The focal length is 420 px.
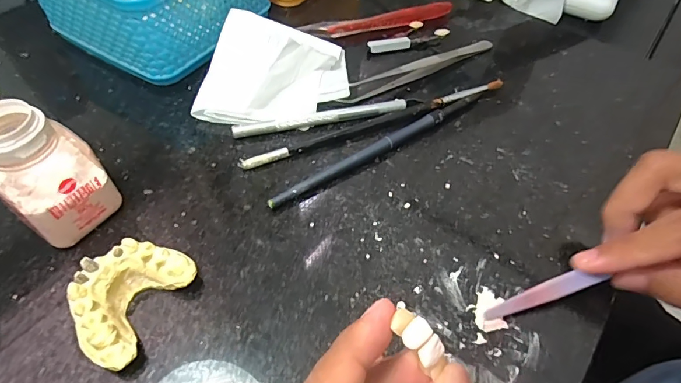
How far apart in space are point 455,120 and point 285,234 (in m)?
0.141

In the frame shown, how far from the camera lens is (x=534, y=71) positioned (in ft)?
1.053

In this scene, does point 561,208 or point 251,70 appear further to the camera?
point 251,70

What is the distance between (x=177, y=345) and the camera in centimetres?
19.2

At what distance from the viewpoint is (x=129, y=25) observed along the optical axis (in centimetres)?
26.0

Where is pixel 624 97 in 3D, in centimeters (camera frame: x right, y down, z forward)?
(20.5, -6.8, 30.5)

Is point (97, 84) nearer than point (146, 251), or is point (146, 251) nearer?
point (146, 251)

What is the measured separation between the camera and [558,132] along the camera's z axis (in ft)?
0.926

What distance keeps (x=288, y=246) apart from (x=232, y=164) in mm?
67

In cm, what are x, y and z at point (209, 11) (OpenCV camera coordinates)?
(-9.1, -12.5, 29.5)

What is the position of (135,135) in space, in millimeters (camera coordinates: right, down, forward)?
(-129, -35, 266)

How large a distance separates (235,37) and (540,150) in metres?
0.221

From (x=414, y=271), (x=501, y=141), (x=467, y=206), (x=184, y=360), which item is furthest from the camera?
(x=501, y=141)

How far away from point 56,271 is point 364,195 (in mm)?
164

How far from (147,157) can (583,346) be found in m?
0.256

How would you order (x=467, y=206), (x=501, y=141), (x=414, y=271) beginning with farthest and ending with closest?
(x=501, y=141), (x=467, y=206), (x=414, y=271)

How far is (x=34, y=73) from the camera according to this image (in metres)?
0.295

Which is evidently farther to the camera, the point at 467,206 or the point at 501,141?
the point at 501,141

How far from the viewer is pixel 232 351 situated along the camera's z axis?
191 mm

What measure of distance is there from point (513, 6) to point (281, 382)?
35.7 centimetres

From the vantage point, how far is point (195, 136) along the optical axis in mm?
269

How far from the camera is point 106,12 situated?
26.3 cm

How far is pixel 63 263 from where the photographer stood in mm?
213
